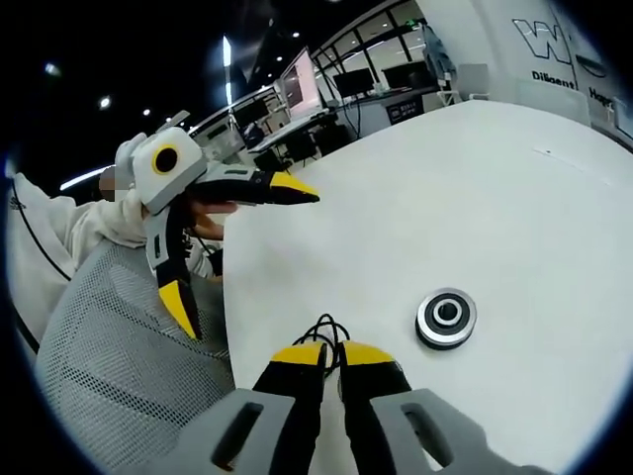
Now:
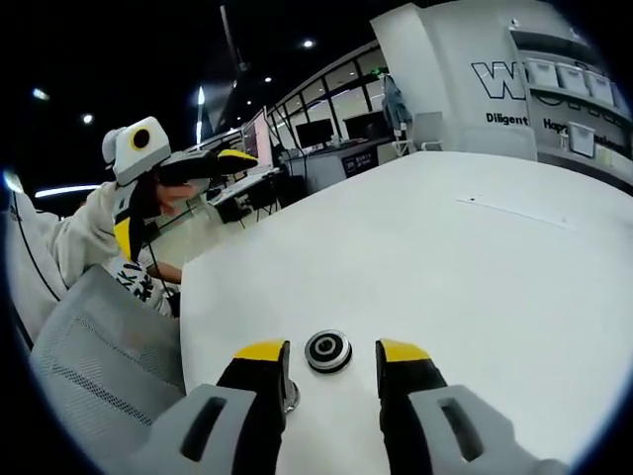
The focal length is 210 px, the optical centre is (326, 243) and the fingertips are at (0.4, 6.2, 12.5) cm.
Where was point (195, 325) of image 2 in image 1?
[240, 295]
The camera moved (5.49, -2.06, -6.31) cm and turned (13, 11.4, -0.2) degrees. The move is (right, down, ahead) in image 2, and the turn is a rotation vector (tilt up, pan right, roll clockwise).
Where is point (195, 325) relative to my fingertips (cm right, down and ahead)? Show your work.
In image 1: (240, 295)
Lens distortion: too large to triangulate
Estimated depth ≈ 26.7 cm
Right of the camera ≈ -20.7 cm
Down from the camera ≈ 12.9 cm
Offset = (right, down, depth) − fingertips = (-20.7, 12.9, 26.7) − (0.4, 6.2, 12.5) = (-21.1, 6.7, 14.2) cm
Between the fingers? no
